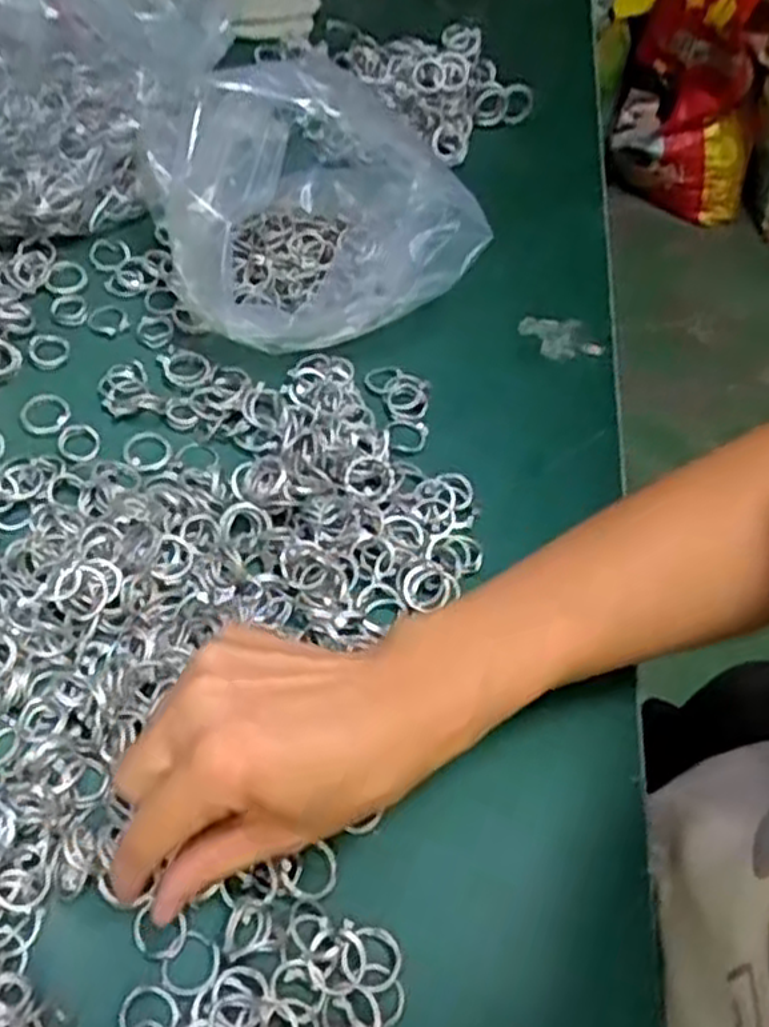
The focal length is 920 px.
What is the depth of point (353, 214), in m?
0.422
